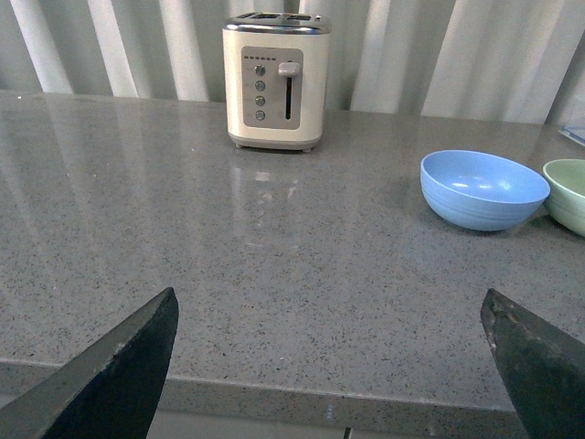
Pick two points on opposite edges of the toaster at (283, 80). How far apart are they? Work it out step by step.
Real size ≈ 14.2 cm
Opposite edges: (225, 76), (325, 84)
Size in pixels = √((325 − 225)² + (84 − 76)²) = 100 px
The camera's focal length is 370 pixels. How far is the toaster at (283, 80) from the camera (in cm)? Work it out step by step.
Distance from the camera = focal length × real size / size in pixels = 370 × 14.2 / 100 = 52.5 cm
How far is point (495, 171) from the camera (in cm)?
44.0
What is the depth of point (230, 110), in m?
0.541
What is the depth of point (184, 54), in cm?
76.4
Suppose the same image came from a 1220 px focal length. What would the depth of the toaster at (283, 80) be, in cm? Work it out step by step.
Distance from the camera = focal length × real size / size in pixels = 1220 × 14.2 / 100 = 173.2 cm
